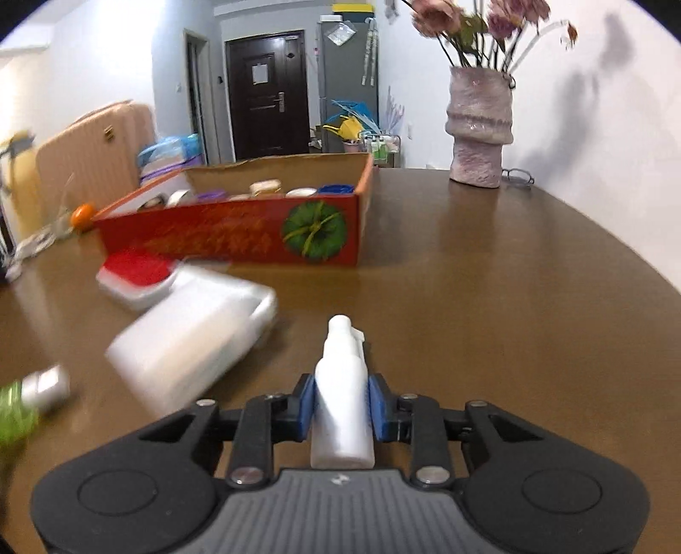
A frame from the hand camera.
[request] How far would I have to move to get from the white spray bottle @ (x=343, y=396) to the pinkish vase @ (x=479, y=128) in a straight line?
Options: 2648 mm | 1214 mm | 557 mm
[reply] 557 mm
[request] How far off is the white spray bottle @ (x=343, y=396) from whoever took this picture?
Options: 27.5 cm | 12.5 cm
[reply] 12.5 cm
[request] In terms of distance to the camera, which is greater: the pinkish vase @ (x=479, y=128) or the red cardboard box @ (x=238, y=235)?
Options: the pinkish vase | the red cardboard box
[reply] the pinkish vase
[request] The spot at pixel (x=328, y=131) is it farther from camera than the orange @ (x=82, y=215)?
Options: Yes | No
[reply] Yes
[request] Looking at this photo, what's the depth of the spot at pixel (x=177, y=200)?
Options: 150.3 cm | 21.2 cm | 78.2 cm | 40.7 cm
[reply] 40.7 cm
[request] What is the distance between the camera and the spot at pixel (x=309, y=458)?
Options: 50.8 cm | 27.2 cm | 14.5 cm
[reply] 14.5 cm
